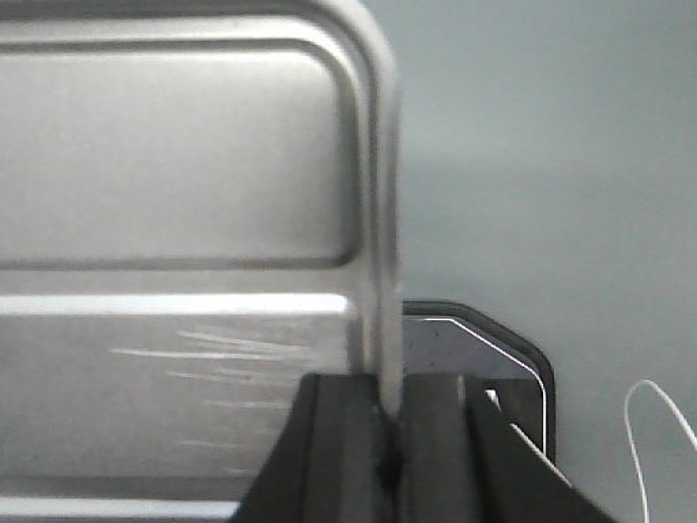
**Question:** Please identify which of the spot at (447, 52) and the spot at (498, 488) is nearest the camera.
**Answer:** the spot at (498, 488)

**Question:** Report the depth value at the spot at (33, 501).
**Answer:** 14.6 cm

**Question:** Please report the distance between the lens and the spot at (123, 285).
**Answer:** 12.3 cm

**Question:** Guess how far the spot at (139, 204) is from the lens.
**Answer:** 11.8 cm

